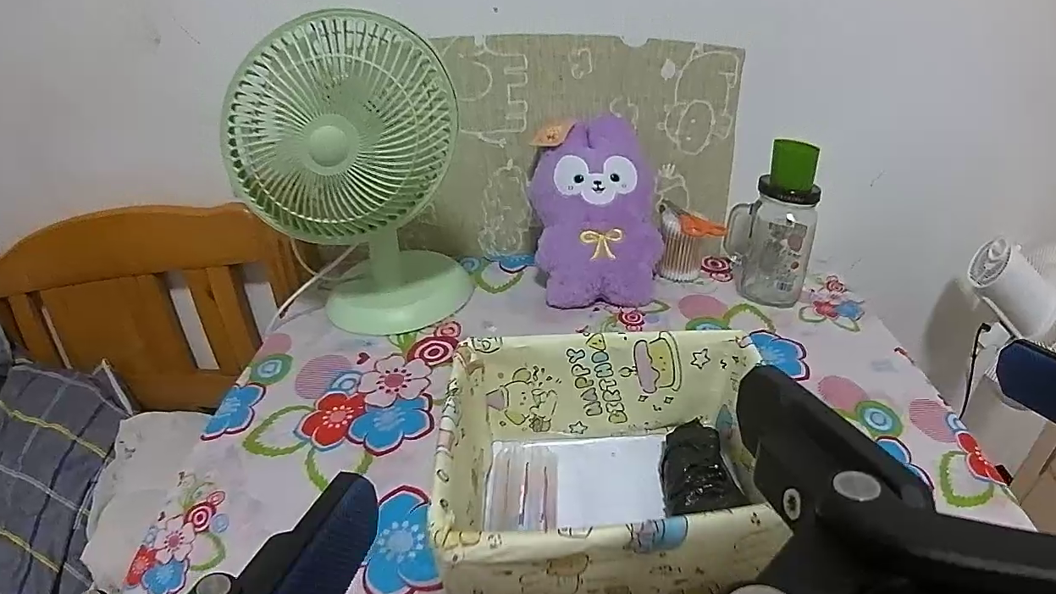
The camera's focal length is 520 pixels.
### Camera-relative depth: does the purple plush bunny move closer or farther to get to the green desk fan?
Closer

### In terms of the image's left and right, which way does the green desk fan go to reach the purple plush bunny?
Right

### Is the purple plush bunny under 10 inches across?
Yes

